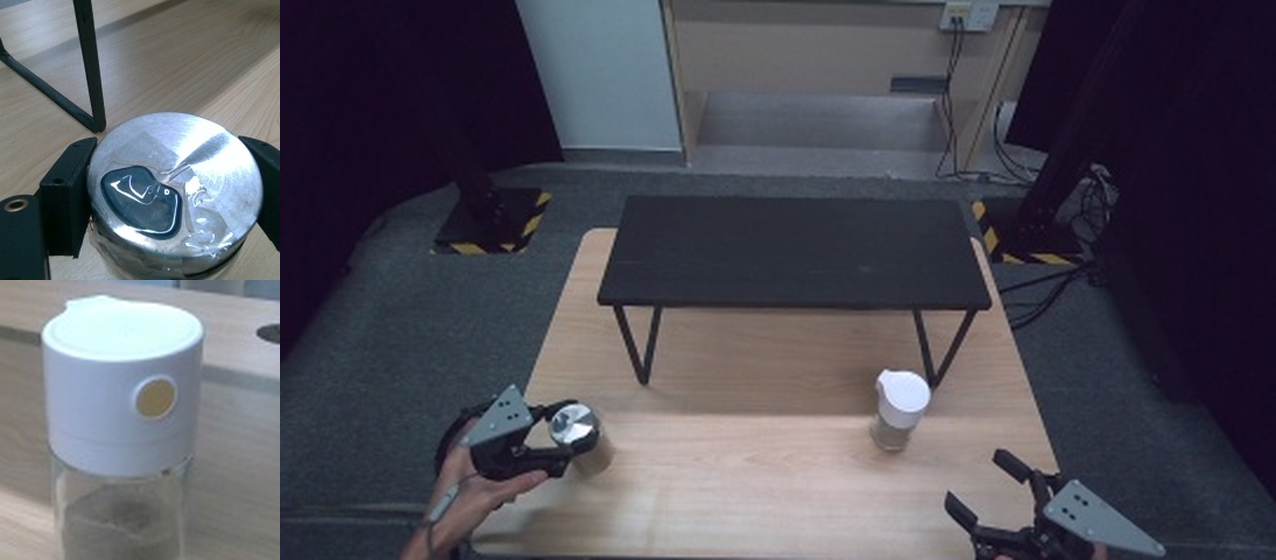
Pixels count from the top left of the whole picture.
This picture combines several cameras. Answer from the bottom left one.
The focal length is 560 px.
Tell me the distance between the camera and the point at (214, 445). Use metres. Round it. From the look of it, the point at (214, 445) is 0.41 m from the camera.
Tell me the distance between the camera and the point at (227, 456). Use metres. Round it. From the look of it, the point at (227, 456) is 0.40 m from the camera.
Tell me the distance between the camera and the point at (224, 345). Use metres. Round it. From the look of it, the point at (224, 345) is 0.56 m from the camera.
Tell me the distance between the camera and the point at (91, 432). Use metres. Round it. From the look of it, the point at (91, 432) is 0.22 m from the camera.
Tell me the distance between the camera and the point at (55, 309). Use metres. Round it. From the look of it, the point at (55, 309) is 0.66 m from the camera.
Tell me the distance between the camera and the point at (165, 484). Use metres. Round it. From the look of it, the point at (165, 484) is 0.24 m from the camera.
